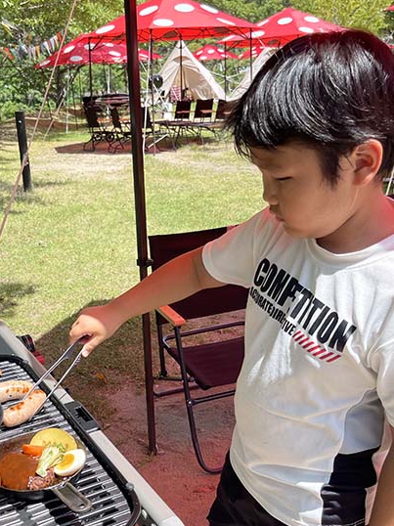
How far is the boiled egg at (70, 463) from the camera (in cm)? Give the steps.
Opposite edges: (82, 448), (61, 477)
Actual size ≈ 7.9 cm
Size in pixels = √((82 − 61)² + (477 − 448)²) = 36 px
Focal length ≈ 570 px
Distance = focal length × actual size / size in pixels = 570 × 7.9 / 36 = 125.1 cm
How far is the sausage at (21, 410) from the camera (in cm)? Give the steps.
Opposite edges: (2, 423), (45, 396)
Actual size ≈ 13.1 cm
Size in pixels = √((45 − 2)² + (423 − 396)²) = 51 px
Distance = focal length × actual size / size in pixels = 570 × 13.1 / 51 = 146.4 cm
